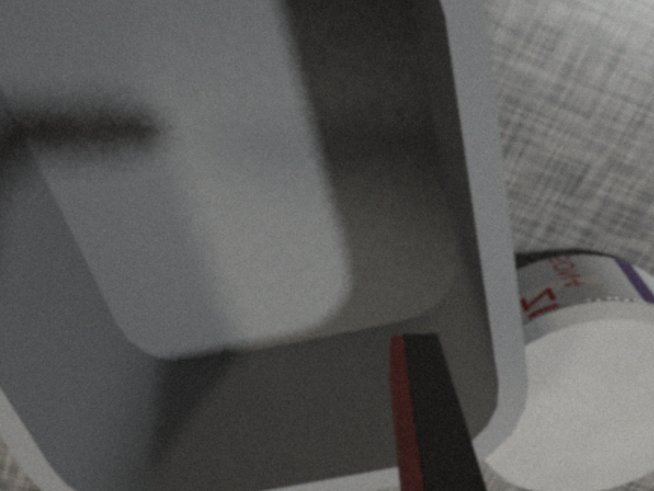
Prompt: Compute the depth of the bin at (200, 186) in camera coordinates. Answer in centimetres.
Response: 21

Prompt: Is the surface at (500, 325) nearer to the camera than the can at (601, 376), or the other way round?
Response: surface at (500, 325)

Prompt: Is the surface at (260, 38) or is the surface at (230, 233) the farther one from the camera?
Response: surface at (230, 233)

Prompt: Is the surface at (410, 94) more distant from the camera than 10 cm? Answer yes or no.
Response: Yes.

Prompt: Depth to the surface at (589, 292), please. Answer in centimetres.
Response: 20

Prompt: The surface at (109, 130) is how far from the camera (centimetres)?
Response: 20

